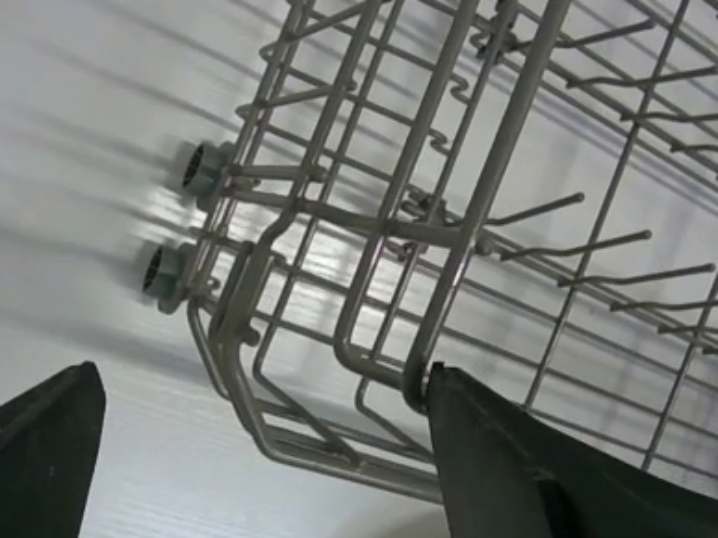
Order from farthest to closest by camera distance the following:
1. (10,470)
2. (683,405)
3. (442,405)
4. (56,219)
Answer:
1. (683,405)
2. (56,219)
3. (442,405)
4. (10,470)

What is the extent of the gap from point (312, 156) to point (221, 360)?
6.9 centimetres

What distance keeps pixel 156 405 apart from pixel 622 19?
1.176 ft

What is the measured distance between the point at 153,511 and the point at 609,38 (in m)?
0.382

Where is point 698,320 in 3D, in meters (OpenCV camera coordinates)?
(0.234, 0.036, 0.523)

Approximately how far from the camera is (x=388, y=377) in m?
0.188

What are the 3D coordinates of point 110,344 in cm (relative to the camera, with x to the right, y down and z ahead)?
(-12.4, 3.7, 35.2)

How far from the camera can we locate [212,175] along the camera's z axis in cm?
34.2

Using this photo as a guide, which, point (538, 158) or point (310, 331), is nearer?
point (310, 331)

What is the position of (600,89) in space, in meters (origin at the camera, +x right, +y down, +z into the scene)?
(0.147, -0.110, 0.462)

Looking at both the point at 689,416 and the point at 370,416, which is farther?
the point at 689,416

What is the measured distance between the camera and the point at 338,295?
1.310 feet

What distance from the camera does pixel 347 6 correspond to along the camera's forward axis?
15.02 inches

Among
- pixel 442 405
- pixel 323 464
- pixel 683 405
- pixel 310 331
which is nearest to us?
pixel 442 405

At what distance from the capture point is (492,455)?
101 mm

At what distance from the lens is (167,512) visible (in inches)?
14.75

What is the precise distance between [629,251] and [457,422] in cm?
40.3

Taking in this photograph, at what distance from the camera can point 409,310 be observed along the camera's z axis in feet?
1.378

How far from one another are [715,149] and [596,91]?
0.276 ft

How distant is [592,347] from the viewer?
0.484 metres

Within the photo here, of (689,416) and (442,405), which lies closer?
(442,405)

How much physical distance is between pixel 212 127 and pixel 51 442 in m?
0.273

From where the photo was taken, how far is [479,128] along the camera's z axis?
0.429 m
